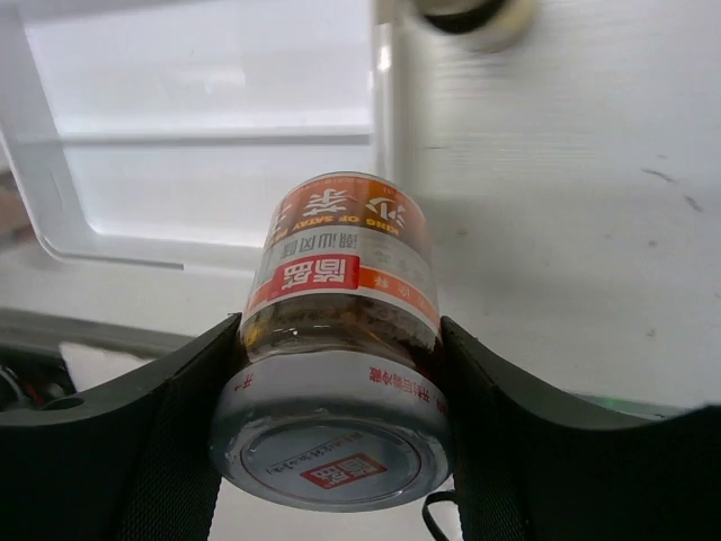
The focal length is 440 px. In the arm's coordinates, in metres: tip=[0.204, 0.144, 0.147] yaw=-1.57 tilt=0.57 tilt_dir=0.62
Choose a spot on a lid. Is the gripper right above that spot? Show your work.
Lid: pixel (329, 431)
Spot straight below the gripper: (342, 326)
Offset right in the image ≈ 0.020 m (measured parallel to the ground, though from here the point appears left of the landing spot)
Offset up in the image ≈ 0.011 m (measured parallel to the ground, though from here the point appears below the landing spot)
Image right, in the arm's axes = (cos(yaw), sin(yaw)) = (cos(-1.57), sin(-1.57)) = (0.001, -1.000)
Image up, in the arm's axes = (-sin(yaw), cos(yaw)) = (1.000, 0.001)
Move = offset right · image right + offset up · image up = 0.020 · (0.001, -1.000) + 0.011 · (1.000, 0.001) = (0.011, -0.020) m
Target = tip + move = (0.204, 0.144) + (0.011, -0.020) = (0.215, 0.124) m
Distance to move = √(0.011² + (-0.020)²) = 0.023 m
Lined up (within 0.02 m)? 0.023 ≥ 0.02, so no
